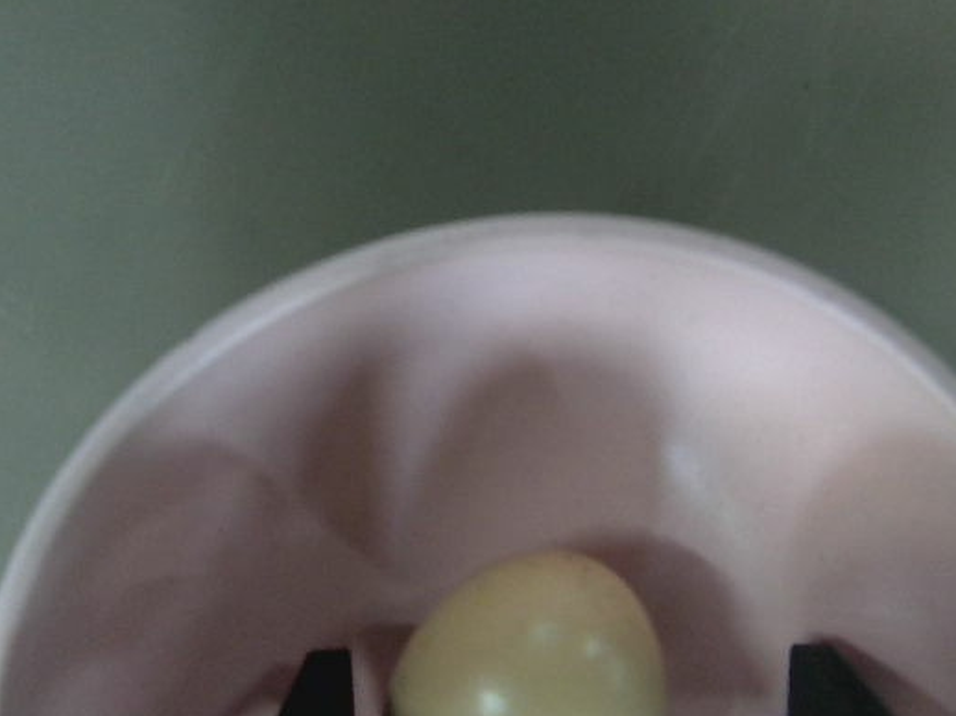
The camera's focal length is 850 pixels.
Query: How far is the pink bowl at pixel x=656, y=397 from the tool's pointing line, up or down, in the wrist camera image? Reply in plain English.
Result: Move 0.056 m up.
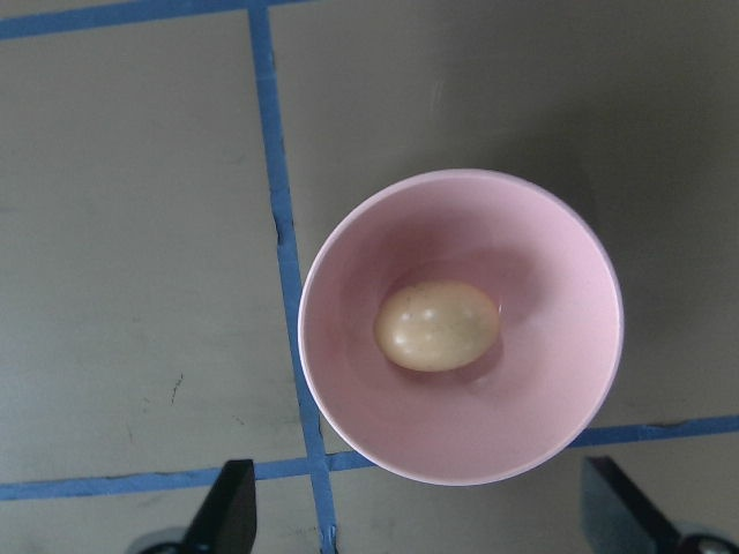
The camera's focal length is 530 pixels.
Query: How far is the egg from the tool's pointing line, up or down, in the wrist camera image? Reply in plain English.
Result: Move 0.027 m up.
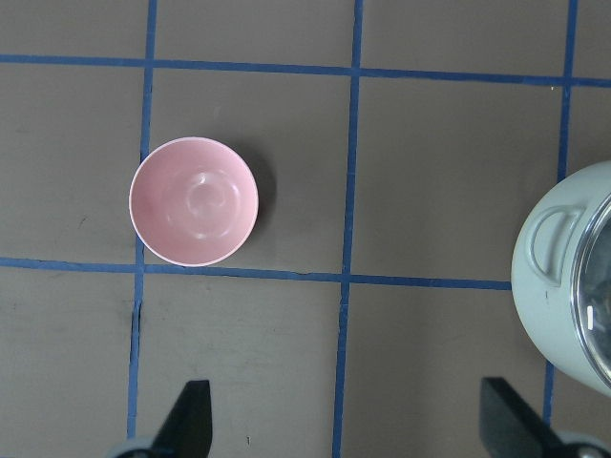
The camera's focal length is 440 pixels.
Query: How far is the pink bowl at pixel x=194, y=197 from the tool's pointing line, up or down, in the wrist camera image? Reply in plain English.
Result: Move 0.058 m up.
